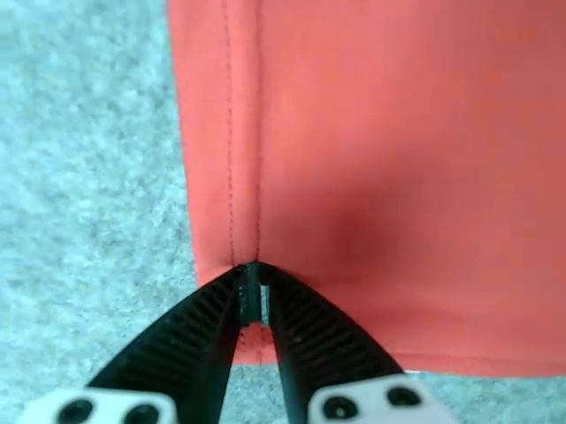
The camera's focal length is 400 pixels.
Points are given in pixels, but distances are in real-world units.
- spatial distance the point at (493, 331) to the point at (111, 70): 13.7 cm
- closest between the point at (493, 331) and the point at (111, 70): The point at (111, 70)
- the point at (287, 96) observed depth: 10.0 cm
